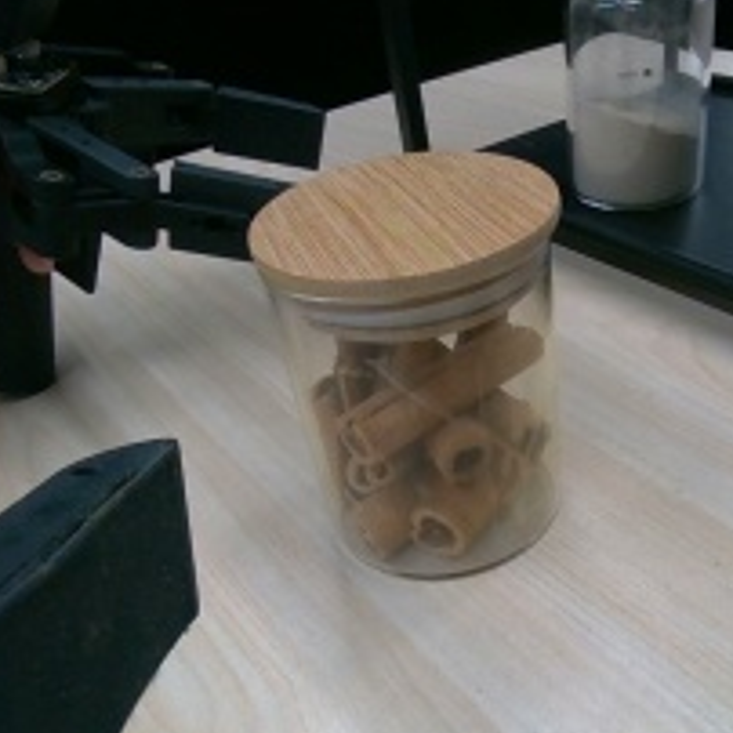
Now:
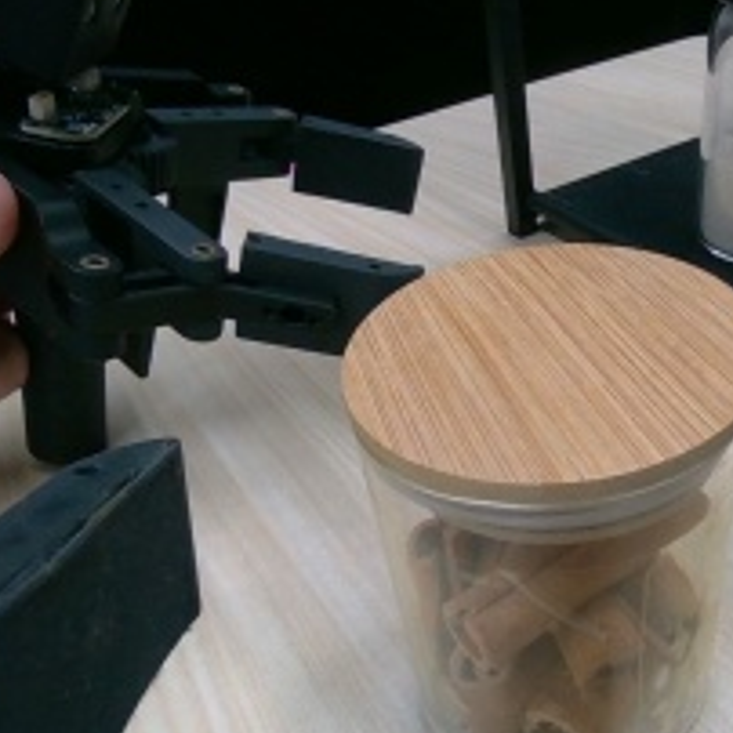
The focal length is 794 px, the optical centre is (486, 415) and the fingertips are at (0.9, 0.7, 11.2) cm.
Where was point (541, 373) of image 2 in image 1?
[395, 224]
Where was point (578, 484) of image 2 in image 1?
[413, 277]
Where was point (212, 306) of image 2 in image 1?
[148, 216]
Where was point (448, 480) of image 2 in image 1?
[321, 286]
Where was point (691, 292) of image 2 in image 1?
[510, 172]
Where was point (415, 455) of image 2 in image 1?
[299, 271]
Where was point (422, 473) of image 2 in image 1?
[304, 284]
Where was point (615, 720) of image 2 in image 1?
[480, 514]
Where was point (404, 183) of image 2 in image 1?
[310, 143]
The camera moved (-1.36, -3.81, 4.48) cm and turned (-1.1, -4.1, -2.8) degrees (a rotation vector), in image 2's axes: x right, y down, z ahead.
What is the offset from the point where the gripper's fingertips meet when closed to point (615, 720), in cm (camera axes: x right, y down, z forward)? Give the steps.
In image 1: (480, 514)
Lens distortion: small
Corrected for the turn = (480, 514) rotated by (1.1, 4.1, 2.8) degrees = (532, 500)
Parallax in y = 500 - 720 = -220 px
Pixels from centre = 500 - 415 = 85 px
Depth = (focal length * move down - pixels from centre * move ahead) / parallax = (794 * (-3.81) - 85 * 4.48) / (-220) = (-3025.14 - 380.8) / (-220) = -3405.94 / (-220) = 15.5 cm
Right of the camera = (x - centre x) * depth / focal length = (615 - 486) * 15.5 / 794 = 2.5 cm
Down from the camera = (y - centre y) * depth / focal length = (720 - 415) * 15.5 / 794 = 6.0 cm
Offset = (right, down, depth) - fingertips = (2.5, 6.0, 15.5) - (0.9, 0.7, 11.2) = (1.6, 5.3, 4.3) cm
Would closing now pinch that exact spot? no
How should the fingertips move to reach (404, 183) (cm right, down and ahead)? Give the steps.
In image 1: (310, 143)
Lens distortion: small
Corrected for the turn = (310, 143) rotated by (1.1, 4.1, 2.8) degrees = (381, 123)
Parallax in y = 123 - 183 = -60 px
Pixels from centre = 123 - 415 = -292 px
Depth = (focal length * move down - pixels from centre * move ahead) / parallax = (794 * (-3.81) - (-292) * 4.48) / (-60) = (-3025.14 - (-1308.16)) / (-60) = -1716.98 / (-60) = 28.6 cm
Right of the camera = (x - centre x) * depth / focal length = (404 - 486) * 28.6 / 794 = -3.0 cm
Down from the camera = (y - centre y) * depth / focal length = (183 - 415) * 28.6 / 794 = -8.4 cm
Offset = (right, down, depth) - fingertips = (-3.0, -8.4, 28.6) - (0.9, 0.7, 11.2) = (-3.9, -9.1, 17.4) cm
Would closing now pinch that exact spot? no
